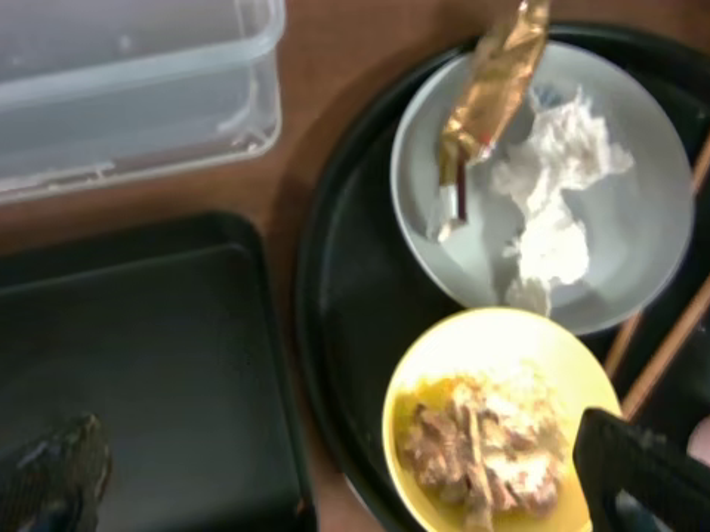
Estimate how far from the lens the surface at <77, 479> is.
8.3 cm

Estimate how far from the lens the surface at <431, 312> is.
29.3 cm

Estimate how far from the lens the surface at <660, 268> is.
30.5 cm

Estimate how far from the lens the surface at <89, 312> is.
27.9 cm

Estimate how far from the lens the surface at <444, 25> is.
33.9 cm

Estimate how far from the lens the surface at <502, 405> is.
26.8 cm

